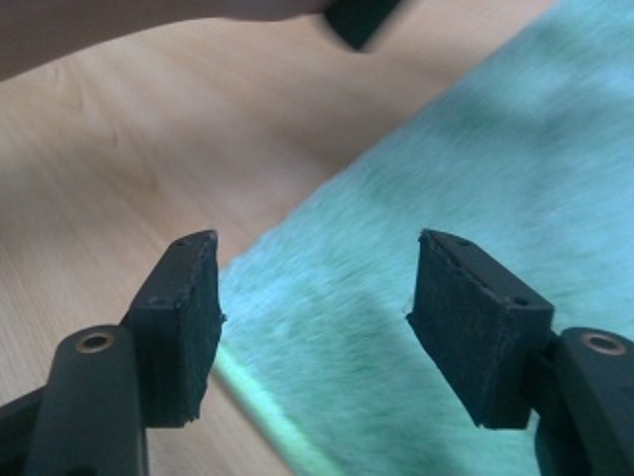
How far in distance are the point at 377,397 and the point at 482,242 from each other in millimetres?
64

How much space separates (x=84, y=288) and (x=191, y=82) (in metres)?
0.124

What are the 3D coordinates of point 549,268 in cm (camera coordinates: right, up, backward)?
(7.4, -1.0, -14.3)

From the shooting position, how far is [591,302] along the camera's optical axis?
0.444ft

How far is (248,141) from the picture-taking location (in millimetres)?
189

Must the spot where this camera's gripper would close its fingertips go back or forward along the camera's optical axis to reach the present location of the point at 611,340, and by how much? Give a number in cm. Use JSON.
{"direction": "back", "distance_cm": 4.4}

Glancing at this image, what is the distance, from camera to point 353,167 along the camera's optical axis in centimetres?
17.5

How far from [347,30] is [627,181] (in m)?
0.113

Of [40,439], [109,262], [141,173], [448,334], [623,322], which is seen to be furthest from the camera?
[141,173]

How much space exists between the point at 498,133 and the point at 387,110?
0.047 metres

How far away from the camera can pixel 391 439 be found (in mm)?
115

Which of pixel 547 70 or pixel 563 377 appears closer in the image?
pixel 563 377

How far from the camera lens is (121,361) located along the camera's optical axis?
0.190 feet

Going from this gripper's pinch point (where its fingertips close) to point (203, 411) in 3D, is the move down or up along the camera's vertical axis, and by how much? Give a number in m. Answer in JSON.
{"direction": "down", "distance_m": 0.043}

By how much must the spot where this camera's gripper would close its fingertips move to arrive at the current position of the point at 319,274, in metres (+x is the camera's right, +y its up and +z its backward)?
(0.002, -0.006, -0.033)

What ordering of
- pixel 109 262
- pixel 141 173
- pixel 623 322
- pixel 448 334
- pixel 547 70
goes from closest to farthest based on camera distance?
pixel 448 334 < pixel 623 322 < pixel 109 262 < pixel 141 173 < pixel 547 70

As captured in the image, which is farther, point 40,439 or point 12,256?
point 12,256

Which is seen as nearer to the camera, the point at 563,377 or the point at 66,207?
the point at 563,377

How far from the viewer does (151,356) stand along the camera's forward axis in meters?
0.067

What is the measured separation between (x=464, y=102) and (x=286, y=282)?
0.117 m

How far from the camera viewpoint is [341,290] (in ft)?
0.465

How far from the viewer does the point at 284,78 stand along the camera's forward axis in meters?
0.215

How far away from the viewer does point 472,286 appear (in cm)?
7.9

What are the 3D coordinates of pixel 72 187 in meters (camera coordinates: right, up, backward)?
(-0.107, 0.022, -0.179)

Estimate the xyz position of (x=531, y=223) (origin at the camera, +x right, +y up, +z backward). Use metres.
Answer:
(0.073, 0.005, -0.154)

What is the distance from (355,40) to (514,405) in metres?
0.115

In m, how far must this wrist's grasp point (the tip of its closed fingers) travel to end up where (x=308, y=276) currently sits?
0.034
